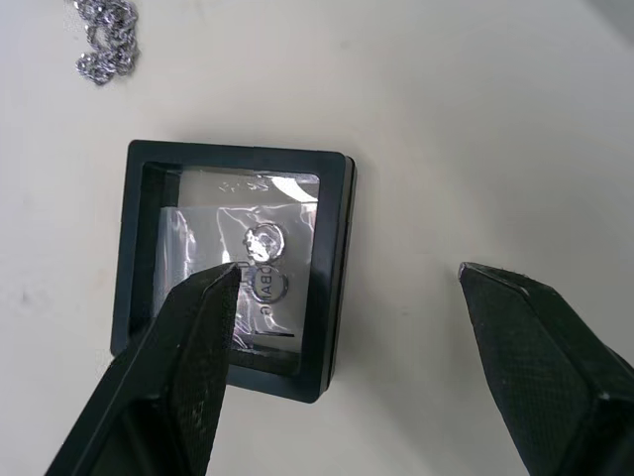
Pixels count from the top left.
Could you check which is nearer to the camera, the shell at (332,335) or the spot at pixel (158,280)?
No shell visible

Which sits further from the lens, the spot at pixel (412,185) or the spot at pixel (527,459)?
The spot at pixel (412,185)

